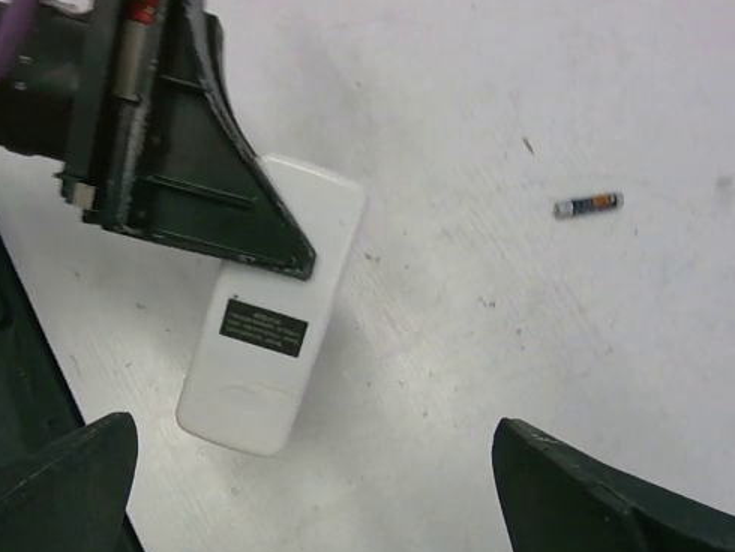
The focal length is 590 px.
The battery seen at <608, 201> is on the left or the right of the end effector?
right
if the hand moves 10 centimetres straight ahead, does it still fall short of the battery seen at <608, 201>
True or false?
true
